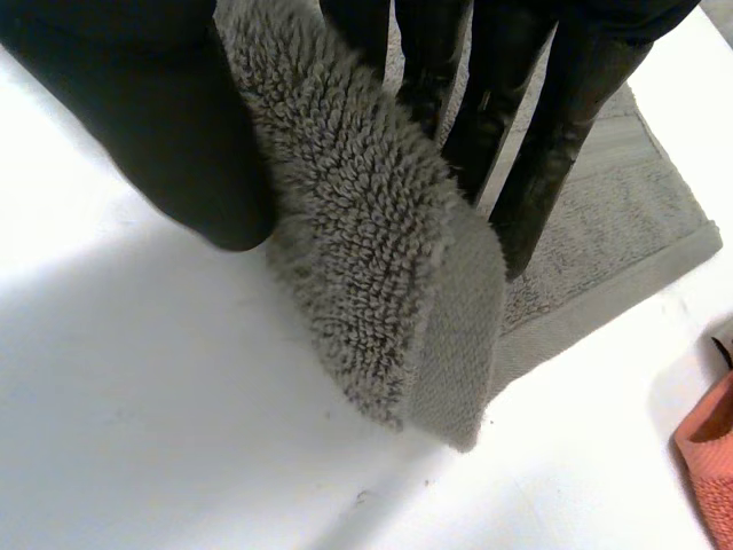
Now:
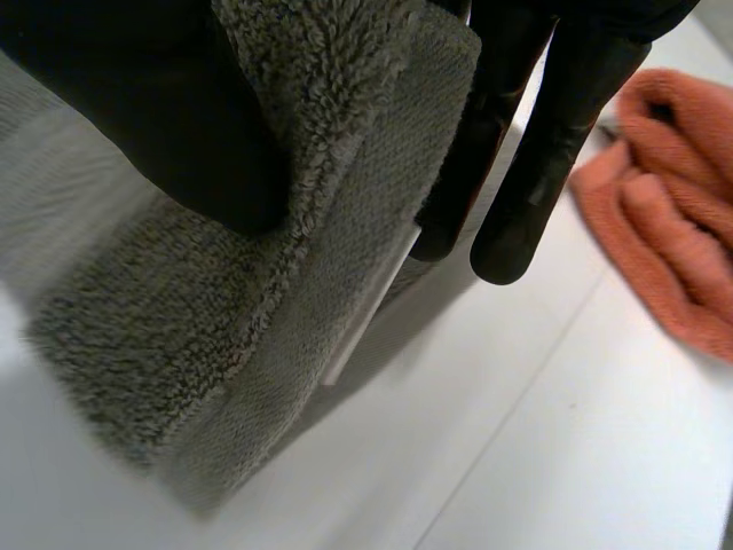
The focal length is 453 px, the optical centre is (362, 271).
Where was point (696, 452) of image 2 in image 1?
out of view
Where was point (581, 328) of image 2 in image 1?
out of view
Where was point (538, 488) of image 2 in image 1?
out of view
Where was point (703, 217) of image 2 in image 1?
out of view
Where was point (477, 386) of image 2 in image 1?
out of view
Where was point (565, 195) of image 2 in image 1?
[671, 467]
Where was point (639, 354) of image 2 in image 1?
out of view
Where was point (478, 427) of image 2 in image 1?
out of view
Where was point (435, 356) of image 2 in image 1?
out of view
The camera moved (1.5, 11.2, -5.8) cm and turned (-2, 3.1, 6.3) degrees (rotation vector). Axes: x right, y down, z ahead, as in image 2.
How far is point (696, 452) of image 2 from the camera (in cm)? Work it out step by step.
Same point in image 1: out of view, so can't triangulate
Depth ≈ 23.9 cm
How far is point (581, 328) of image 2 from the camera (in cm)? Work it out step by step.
Same point in image 1: out of view, so can't triangulate
Depth ≈ 23.3 cm
